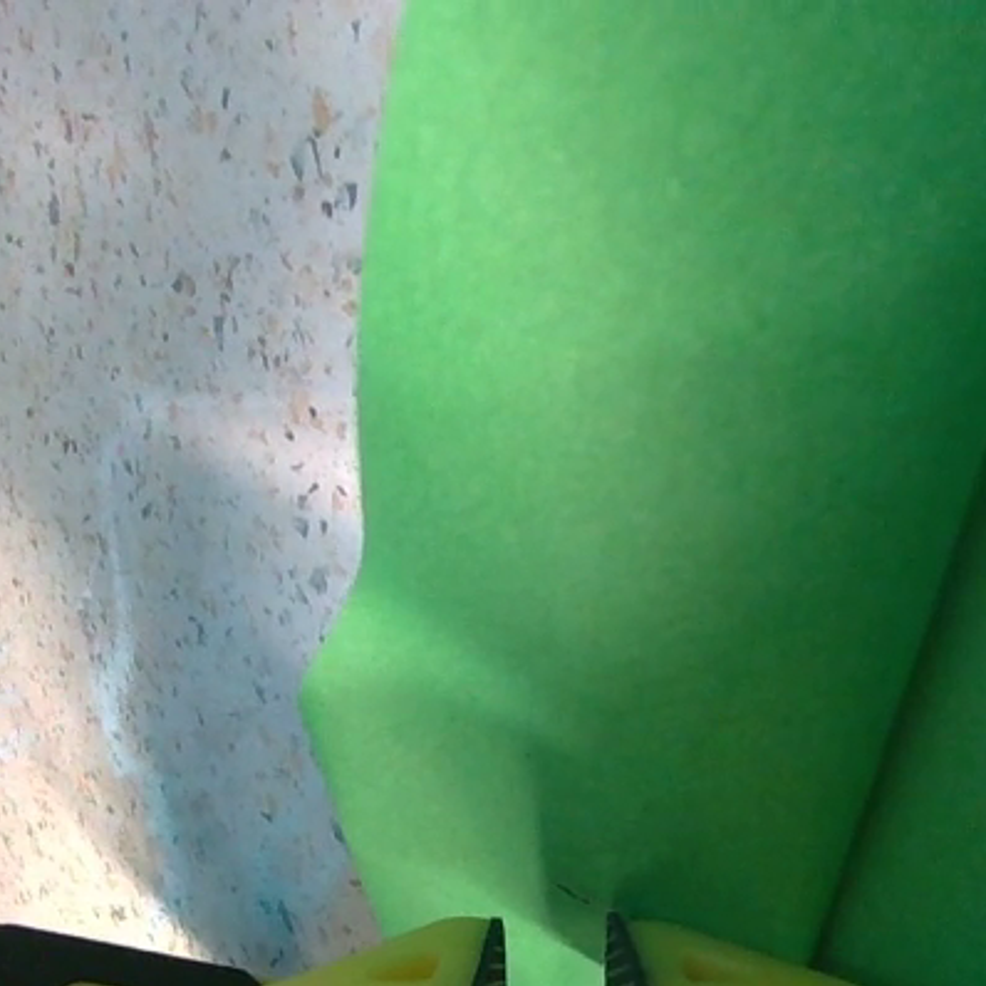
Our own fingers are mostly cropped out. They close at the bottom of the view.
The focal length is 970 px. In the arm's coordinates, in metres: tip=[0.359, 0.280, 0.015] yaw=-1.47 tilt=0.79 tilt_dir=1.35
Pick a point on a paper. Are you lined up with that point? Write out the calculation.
Paper: at (739, 447)
Spot straight below the gripper: (586, 946)
Gap right in the image ≈ 0.018 m
Gap up in the image ≈ 0.050 m
Image right, in the arm's axes = (cos(yaw), sin(yaw)) = (cos(-1.47), sin(-1.47)) = (0.101, -0.995)
Image up, in the arm's axes = (-sin(yaw), cos(yaw)) = (0.995, 0.101)
Move = gap right · image right + gap up · image up = 0.018 · (0.101, -0.995) + 0.050 · (0.995, 0.101) = (0.052, -0.013) m
Target = tip + move = (0.359, 0.280) + (0.052, -0.013) = (0.411, 0.267) m
Distance to move = √(0.052² + (-0.013)²) = 0.054 m
Lined up (within 0.02 m)? 0.054 ≥ 0.02, so no
